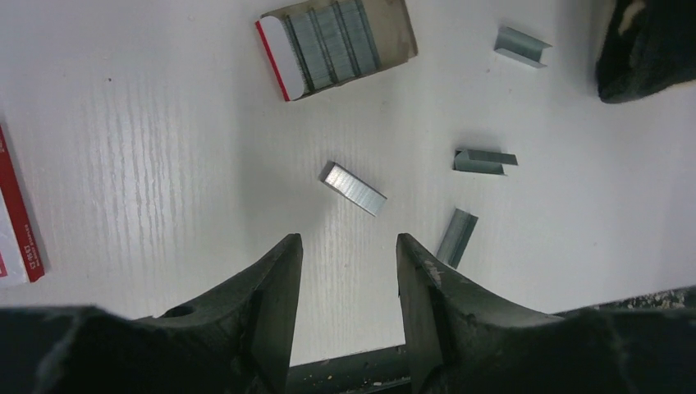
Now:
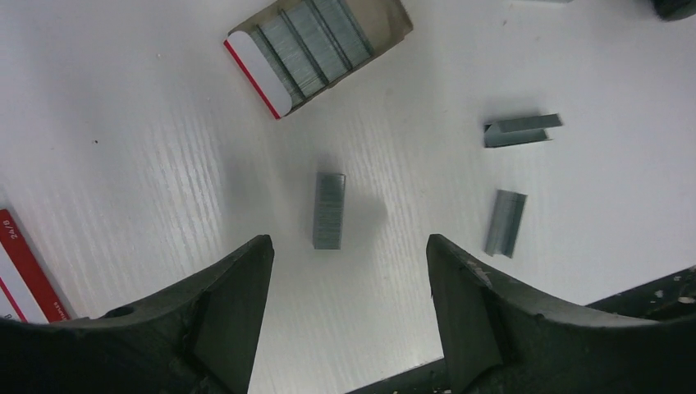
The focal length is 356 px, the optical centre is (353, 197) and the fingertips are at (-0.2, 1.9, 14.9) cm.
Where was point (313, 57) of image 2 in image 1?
[329, 56]
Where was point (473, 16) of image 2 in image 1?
[465, 58]
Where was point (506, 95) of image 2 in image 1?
[477, 130]
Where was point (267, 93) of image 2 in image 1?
[283, 77]
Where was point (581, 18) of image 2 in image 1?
[546, 83]
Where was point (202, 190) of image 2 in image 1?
[201, 148]
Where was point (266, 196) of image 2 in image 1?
[260, 168]
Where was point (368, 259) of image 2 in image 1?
[335, 246]
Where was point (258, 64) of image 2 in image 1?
[282, 49]
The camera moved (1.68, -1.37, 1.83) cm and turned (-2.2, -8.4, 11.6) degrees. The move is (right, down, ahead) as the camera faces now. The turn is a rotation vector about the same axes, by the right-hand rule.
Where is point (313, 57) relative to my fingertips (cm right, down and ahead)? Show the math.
Match in image 1: (329, 56)
Lens distortion: small
Corrected for the turn = (329, 56) rotated by (2.2, 8.4, -11.6) degrees = (351, 43)
Disparity in x = 351 - 313 = 38 px
Pixels from centre = 351 - 353 = -2 px
Depth = (focal length × move right - pixels from centre × move ahead) / disparity = (356 × 1.68 - (-2) × 1.83) / 38 = (598.08 - (-3.66)) / 38 = 601.74 / 38 = 15.8 cm
Right of the camera = (x - centre x) × depth / focal length = (313 - 353) × 15.8 / 356 = -1.8 cm
Down from the camera = (y - centre y) × depth / focal length = (57 - 197) × 15.8 / 356 = -6.2 cm
Offset = (right, down, depth) - fingertips = (-1.8, -6.2, 15.8) - (-0.2, 1.9, 14.9) = (-1.6, -8.1, 0.9) cm
Would the fingertips close on that exact spot? no
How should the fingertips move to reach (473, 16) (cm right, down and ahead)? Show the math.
Match in image 1: (465, 58)
Lens distortion: small
Corrected for the turn = (465, 58) rotated by (2.2, 8.4, -11.6) degrees = (493, 7)
Disparity in x = 493 - 473 = 20 px
Pixels from centre = 493 - 353 = 140 px
Depth = (focal length × move right - pixels from centre × move ahead) / disparity = (356 × 1.68 - 140 × 1.83) / 20 = (598.08 - 256.2) / 20 = 341.88 / 20 = 17.1 cm
Right of the camera ≈ 5.9 cm
Down from the camera ≈ -8.8 cm
Offset = (right, down, depth) - fingertips = (5.9, -8.8, 17.1) - (-0.2, 1.9, 14.9) = (6.1, -10.7, 2.2) cm
Would the fingertips close on that exact spot? no
